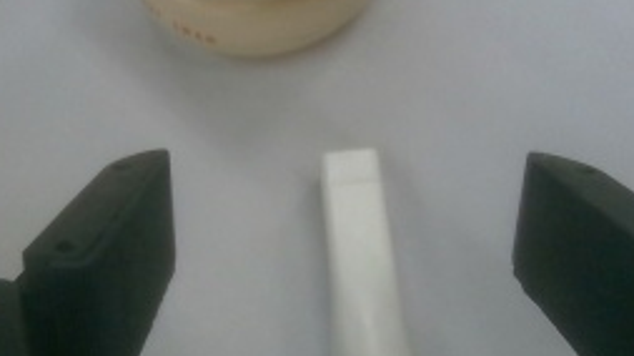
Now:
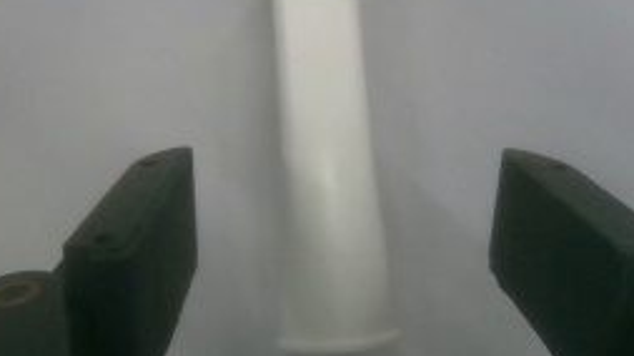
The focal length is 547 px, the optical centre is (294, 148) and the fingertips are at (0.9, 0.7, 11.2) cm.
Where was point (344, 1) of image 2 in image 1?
[373, 190]
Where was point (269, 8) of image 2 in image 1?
[319, 192]
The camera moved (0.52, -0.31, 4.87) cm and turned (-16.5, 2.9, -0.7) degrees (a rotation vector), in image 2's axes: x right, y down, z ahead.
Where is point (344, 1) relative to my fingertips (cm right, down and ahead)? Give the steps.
Match in image 1: (373, 190)
Lens distortion: small
Corrected for the turn = (373, 190) rotated by (16.5, -2.9, 0.7) degrees = (346, 32)
Disparity in y = 32 - 1 = 31 px
Pixels from centre = 32 - 148 = -116 px
Depth = (focal length * move down - pixels from centre * move ahead) / disparity = (547 * (-0.31) - (-116) * 4.87) / 31 = (-169.57 - (-564.92)) / 31 = 395.35 / 31 = 12.8 cm
Right of the camera = (x - centre x) * depth / focal length = (344 - 294) * 12.8 / 547 = 1.2 cm
Down from the camera = (y - centre y) * depth / focal length = (1 - 148) * 12.8 / 547 = -3.4 cm
Offset = (right, down, depth) - fingertips = (1.2, -3.4, 12.8) - (0.9, 0.7, 11.2) = (0.3, -4.1, 1.6) cm
Is that point where the fingertips would close? no
